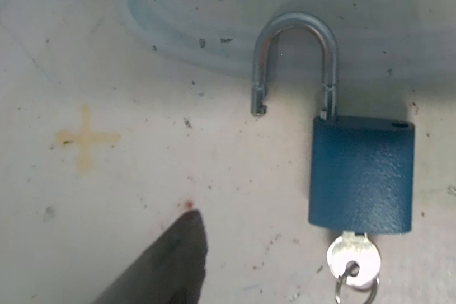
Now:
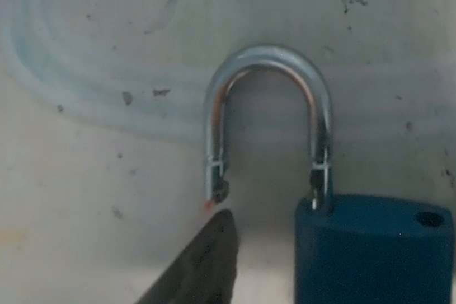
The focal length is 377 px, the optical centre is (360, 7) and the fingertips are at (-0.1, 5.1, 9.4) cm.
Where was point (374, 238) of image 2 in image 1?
[364, 134]
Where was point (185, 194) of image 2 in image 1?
[236, 111]
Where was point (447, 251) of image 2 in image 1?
[410, 143]
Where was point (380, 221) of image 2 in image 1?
[368, 127]
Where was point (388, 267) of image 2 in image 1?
[373, 153]
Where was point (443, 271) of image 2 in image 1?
[407, 158]
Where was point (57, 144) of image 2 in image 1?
[149, 72]
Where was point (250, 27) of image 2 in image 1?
[289, 0]
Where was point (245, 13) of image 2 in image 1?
out of view
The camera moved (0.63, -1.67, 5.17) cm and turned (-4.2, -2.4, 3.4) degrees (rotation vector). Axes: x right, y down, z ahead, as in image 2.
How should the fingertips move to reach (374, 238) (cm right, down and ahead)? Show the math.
Same point in image 1: (364, 134)
Lens distortion: small
Without the rotation = (364, 134) rotated by (4.2, 2.4, -3.4) degrees = (386, 103)
Parallax in y = 103 − 238 = -135 px
Pixels from centre = 103 − 7 = 96 px
Depth = (focal length × move down − pixels from centre × move ahead) ÷ parallax = (377 × (-1.67) − 96 × 5.17) ÷ (-135) = (-629.59 − 496.32) ÷ (-135) = -1125.91 ÷ (-135) = 8.3 cm
Right of the camera ≈ 0.3 cm
Down from the camera ≈ 4.8 cm
From the fingertips = (right, down, depth) − fingertips = (0.3, 4.8, 8.3) − (-0.1, 5.1, 9.4) = (0.4, -0.3, -1.1) cm
Between the fingers? yes
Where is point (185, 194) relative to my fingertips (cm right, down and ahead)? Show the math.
Same point in image 1: (236, 111)
Lens distortion: small
Without the rotation = (236, 111) rotated by (4.2, 2.4, -3.4) degrees = (261, 87)
Parallax in y = 87 − 194 = -107 px
Pixels from centre = 87 − 7 = 80 px
Depth = (focal length × move down − pixels from centre × move ahead) ÷ parallax = (377 × (-1.67) − 80 × 5.17) ÷ (-107) = (-629.59 − 413.6) ÷ (-107) = -1043.19 ÷ (-107) = 9.7 cm
Right of the camera ≈ -4.5 cm
Down from the camera ≈ 4.5 cm
From the fingertips = (right, down, depth) − fingertips = (-4.5, 4.5, 9.7) − (-0.1, 5.1, 9.4) = (-4.4, -0.6, 0.3) cm
Between the fingers? maybe
